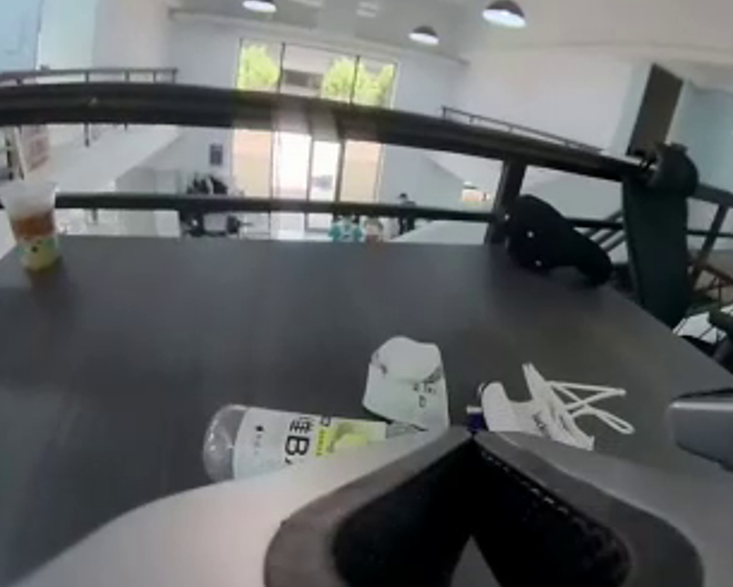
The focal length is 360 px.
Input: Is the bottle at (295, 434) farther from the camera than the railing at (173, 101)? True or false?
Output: false
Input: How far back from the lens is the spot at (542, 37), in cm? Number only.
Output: 418.4
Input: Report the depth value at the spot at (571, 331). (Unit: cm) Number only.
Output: 54.2
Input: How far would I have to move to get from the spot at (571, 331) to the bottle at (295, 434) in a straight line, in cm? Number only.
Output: 47.6
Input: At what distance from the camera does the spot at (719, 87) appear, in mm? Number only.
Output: 3008
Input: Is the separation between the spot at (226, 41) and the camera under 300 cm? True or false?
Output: false
